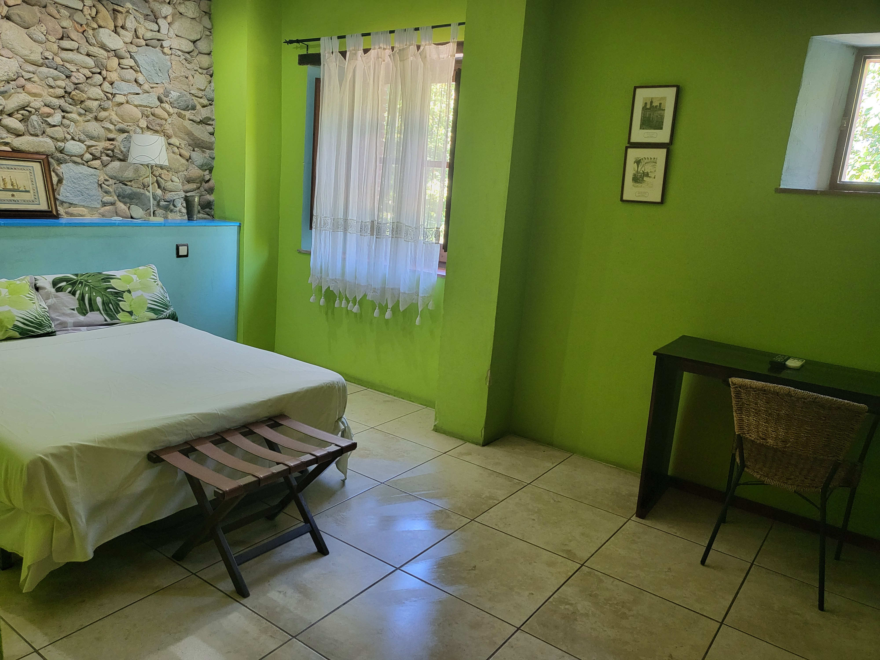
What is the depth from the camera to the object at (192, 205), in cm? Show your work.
Edges: (192, 194), (192, 220)
Physical size parallel to the image plane ≈ 18.0 cm
Size in the image = 220 − 194 = 26 px
Focal length ≈ 660 px
Distance from the camera = focal length × physical size / size in the image = 660 × 18.0 / 26 = 456.9 cm
